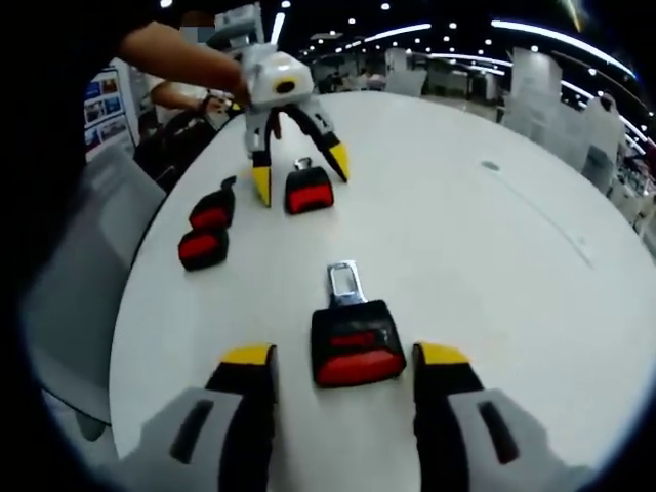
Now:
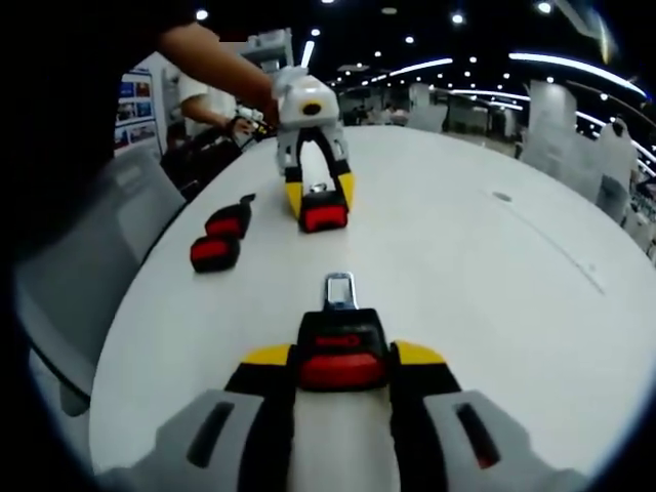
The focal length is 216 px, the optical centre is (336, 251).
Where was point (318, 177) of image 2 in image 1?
[302, 153]
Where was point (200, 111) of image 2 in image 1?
[170, 96]
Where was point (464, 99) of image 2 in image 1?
[443, 63]
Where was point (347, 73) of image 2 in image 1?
[320, 41]
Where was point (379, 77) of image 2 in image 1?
[354, 43]
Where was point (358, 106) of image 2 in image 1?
[332, 72]
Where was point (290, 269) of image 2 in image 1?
[283, 256]
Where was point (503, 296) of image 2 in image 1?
[497, 273]
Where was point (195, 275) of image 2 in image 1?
[186, 274]
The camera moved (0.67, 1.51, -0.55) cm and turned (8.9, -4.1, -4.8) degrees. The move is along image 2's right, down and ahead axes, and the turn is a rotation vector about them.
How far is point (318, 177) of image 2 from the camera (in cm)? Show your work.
In image 1: (302, 153)
Lens distortion: too large to triangulate
Depth by eye ≈ 42.0 cm
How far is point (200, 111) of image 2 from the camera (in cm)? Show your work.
In image 1: (170, 96)
Lens distortion: too large to triangulate
Depth by eye ≈ 77.3 cm
